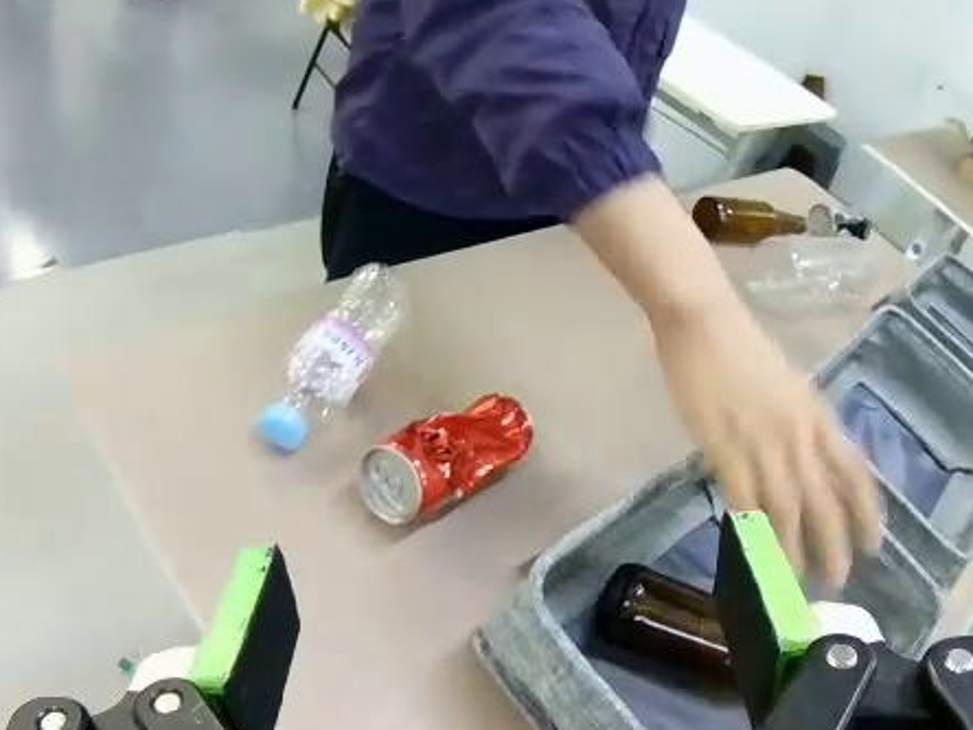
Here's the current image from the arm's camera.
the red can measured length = 13.3 centimetres
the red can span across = 6.0 centimetres
